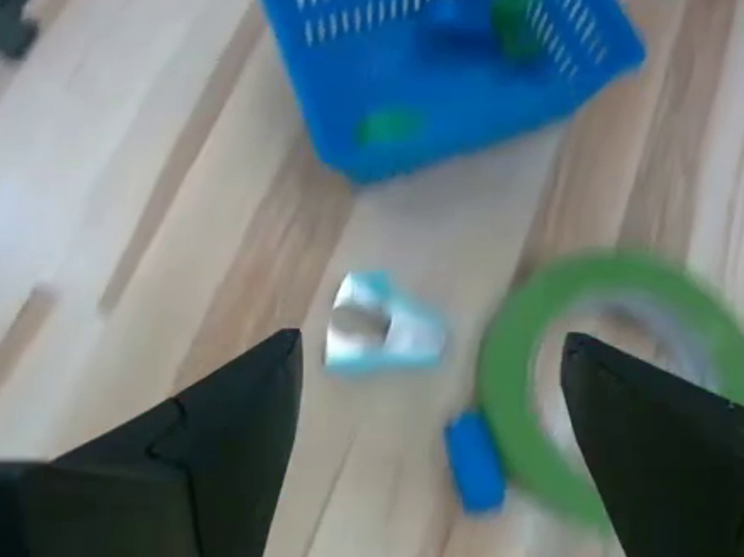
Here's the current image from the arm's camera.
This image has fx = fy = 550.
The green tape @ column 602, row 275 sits 0.164 meters from the gripper's fingertips.
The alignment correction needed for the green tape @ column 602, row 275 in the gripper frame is 0.087 meters to the right and 0.037 meters down.
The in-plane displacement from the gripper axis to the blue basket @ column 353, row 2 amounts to 0.028 meters to the left and 0.082 meters up.
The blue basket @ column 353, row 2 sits 0.239 meters from the gripper's fingertips.
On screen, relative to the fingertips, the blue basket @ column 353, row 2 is higher.
